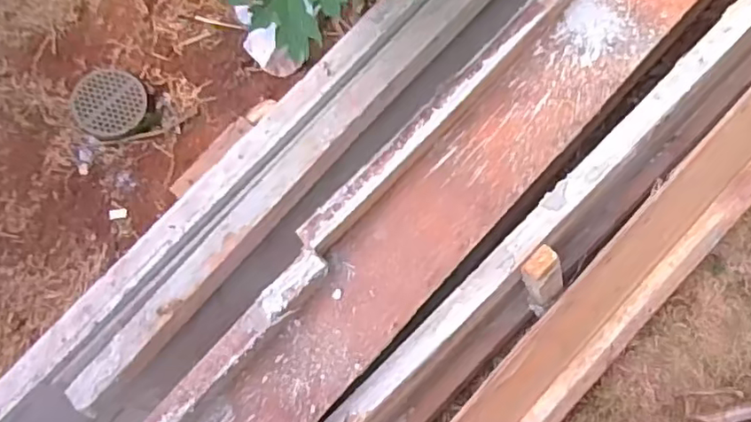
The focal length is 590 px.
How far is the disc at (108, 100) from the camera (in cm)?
145.4
